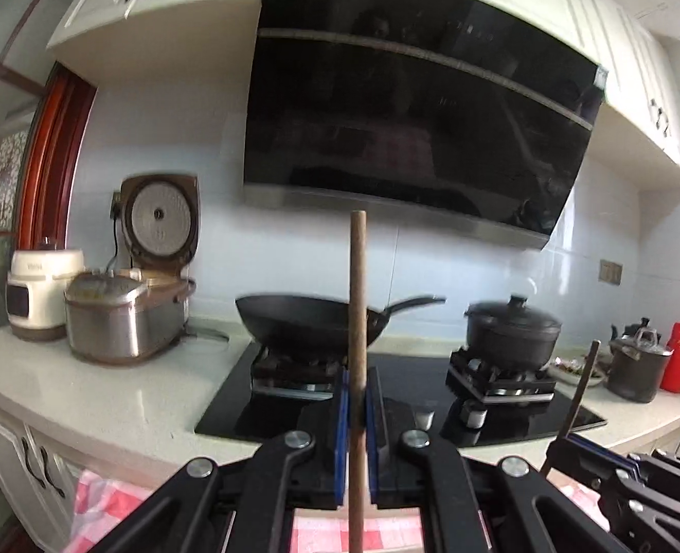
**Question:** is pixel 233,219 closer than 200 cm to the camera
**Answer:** yes

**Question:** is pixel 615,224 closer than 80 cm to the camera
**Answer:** no

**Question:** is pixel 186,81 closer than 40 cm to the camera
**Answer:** no

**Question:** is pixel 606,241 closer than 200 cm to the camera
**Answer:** yes

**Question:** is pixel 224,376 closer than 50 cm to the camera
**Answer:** no

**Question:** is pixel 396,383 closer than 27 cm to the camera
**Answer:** no

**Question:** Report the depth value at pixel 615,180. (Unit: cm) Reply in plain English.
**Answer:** The camera is separated from pixel 615,180 by 96.5 cm.

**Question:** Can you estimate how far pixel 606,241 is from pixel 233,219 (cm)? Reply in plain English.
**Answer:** The direct distance between pixel 233,219 and pixel 606,241 works out to 143.4 cm.

